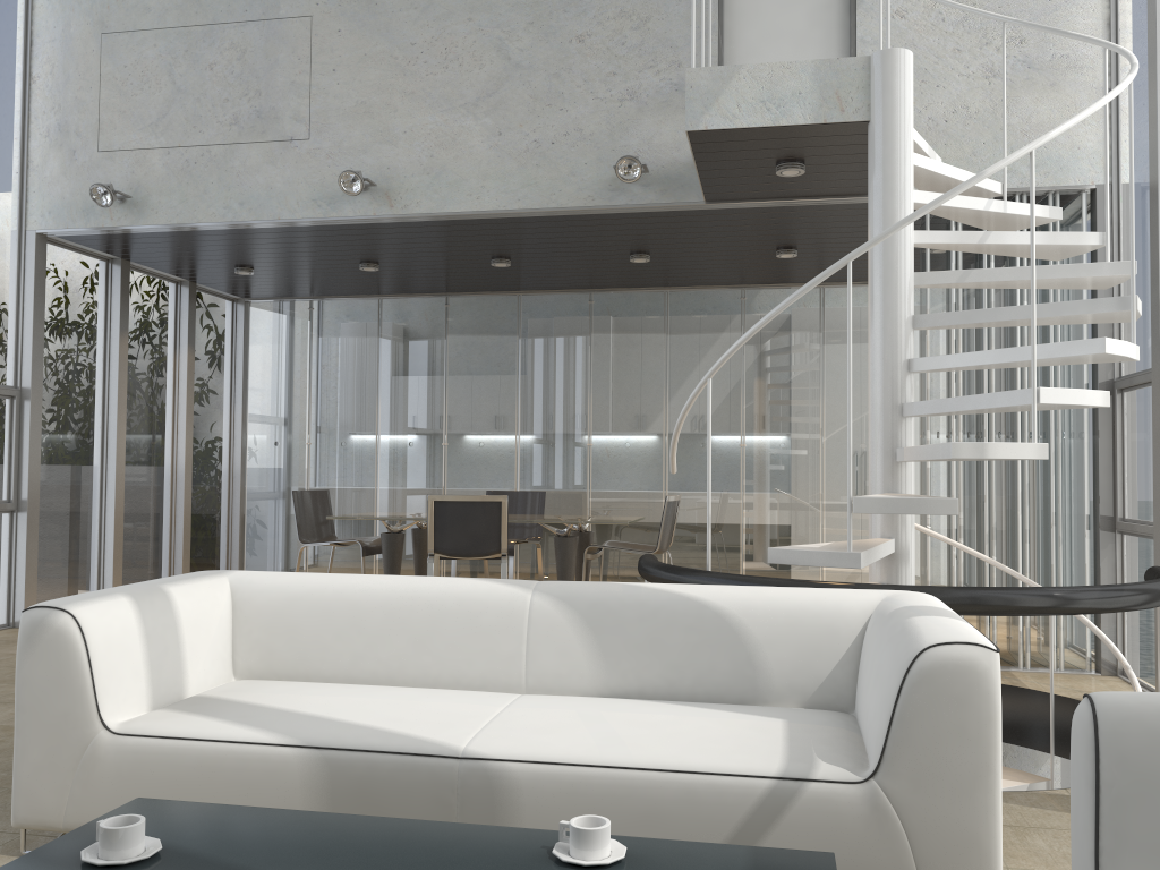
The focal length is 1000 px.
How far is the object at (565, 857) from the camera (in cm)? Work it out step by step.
Edge pixels: (553, 855), (626, 851)
Real span ≈ 13.3 cm
Apparent span = √((626 - 553)² + (855 - 851)²) = 73 px
Distance = focal length · real span / apparent span = 1000 · 13.3 / 73 = 182.2 cm
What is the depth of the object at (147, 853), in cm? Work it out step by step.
Edge pixels: (80, 857), (162, 847)
Real span ≈ 14.6 cm
Apparent span = √((162 - 80)² + (857 - 847)²) = 83 px
Distance = focal length · real span / apparent span = 1000 · 14.6 / 83 = 175.9 cm
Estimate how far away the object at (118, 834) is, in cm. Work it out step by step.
Edge pixels: (97, 836), (145, 836)
Real span ≈ 8.6 cm
Apparent span = 145 - 97 = 48 px
Distance = focal length · real span / apparent span = 1000 · 8.6 / 48 = 179.2 cm
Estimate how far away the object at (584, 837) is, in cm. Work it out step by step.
Edge pixels: (558, 837), (610, 837)
Real span ≈ 9.3 cm
Apparent span = 610 - 558 = 52 px
Distance = focal length · real span / apparent span = 1000 · 9.3 / 52 = 178.8 cm
